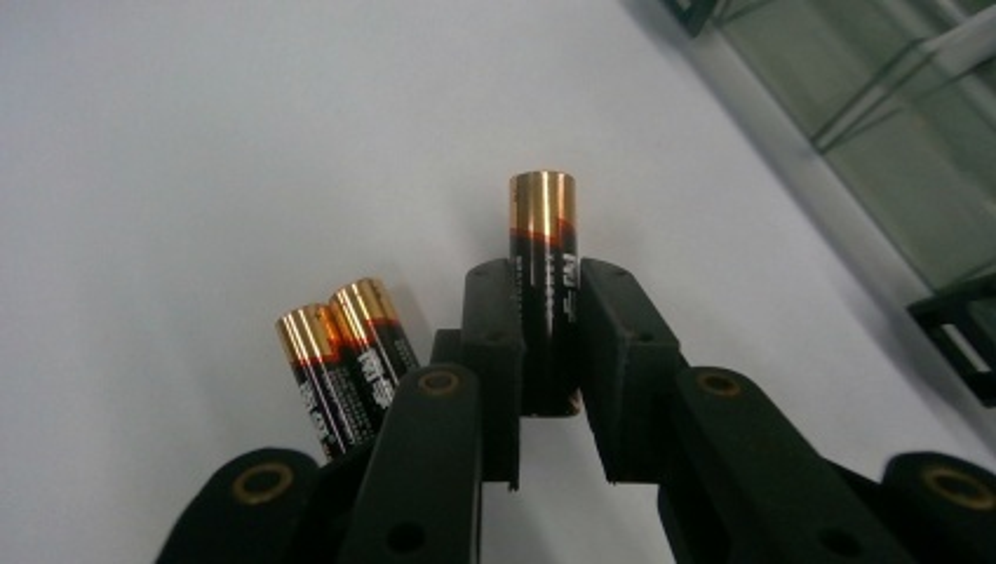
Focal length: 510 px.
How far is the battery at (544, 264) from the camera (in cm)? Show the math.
True span ≈ 4.6 cm
Opposite edges: (540, 171), (551, 413)
Span in the image = √((551 − 540)² + (413 − 171)²) = 242 px
Depth = focal length × true span ÷ span in the image = 510 × 4.6 ÷ 242 = 9.7 cm
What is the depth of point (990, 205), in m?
0.101
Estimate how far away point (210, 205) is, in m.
0.147
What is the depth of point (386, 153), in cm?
14.8
